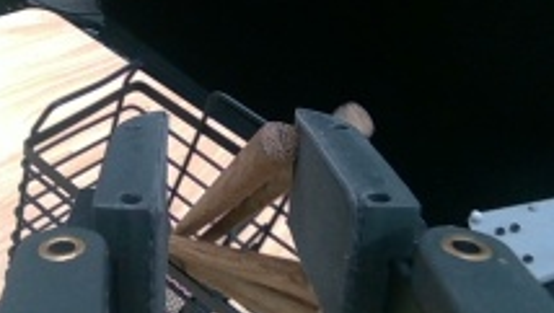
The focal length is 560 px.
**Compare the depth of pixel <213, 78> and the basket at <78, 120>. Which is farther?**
pixel <213, 78>

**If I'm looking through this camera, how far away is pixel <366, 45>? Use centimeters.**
It's about 123.1 centimeters away.

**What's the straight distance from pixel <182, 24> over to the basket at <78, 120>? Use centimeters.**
My estimate is 124.5 centimeters.

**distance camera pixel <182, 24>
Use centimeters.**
It's 144.2 centimeters away.

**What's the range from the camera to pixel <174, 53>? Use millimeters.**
Depth: 1490 millimeters.

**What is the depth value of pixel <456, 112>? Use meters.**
I'd say 1.197 meters.

